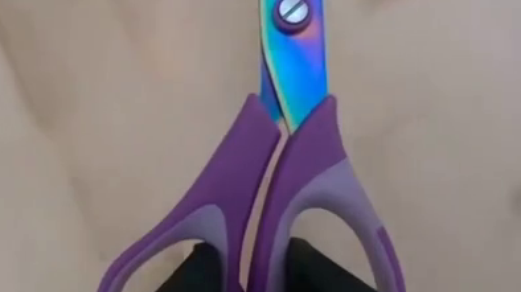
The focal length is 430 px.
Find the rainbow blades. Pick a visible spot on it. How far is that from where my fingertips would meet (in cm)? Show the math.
Where the fingertips would meet: pixel (249, 258), depth ≈ 10.9 cm
Rainbow blades: pixel (291, 36), depth ≈ 9.6 cm
Forward = object depth − fingertip depth = 9.6 − 10.9 = -1.3 cm
Right of the fingertips ≈ 0.8 cm
Down from the fingertips ≈ -5.2 cm
Straight-line distance = √(forward² + right² + down²) = √((-1.3)² + 0.8² + (-5.2)²) = 5.4 cm
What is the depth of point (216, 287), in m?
0.08
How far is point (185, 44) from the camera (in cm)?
18.1
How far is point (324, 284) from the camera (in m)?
0.08
